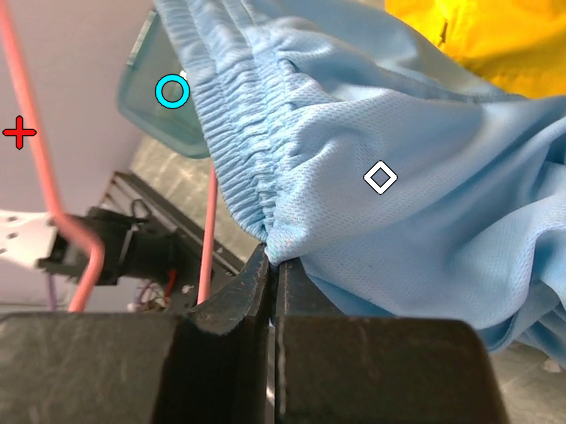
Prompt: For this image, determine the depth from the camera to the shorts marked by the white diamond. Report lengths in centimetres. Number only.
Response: 13.4

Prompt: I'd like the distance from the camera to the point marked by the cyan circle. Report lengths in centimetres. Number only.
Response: 62.2

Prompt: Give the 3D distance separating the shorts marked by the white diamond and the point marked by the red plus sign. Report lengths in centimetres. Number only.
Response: 65.6

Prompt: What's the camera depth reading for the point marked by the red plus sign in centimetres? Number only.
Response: 56.6

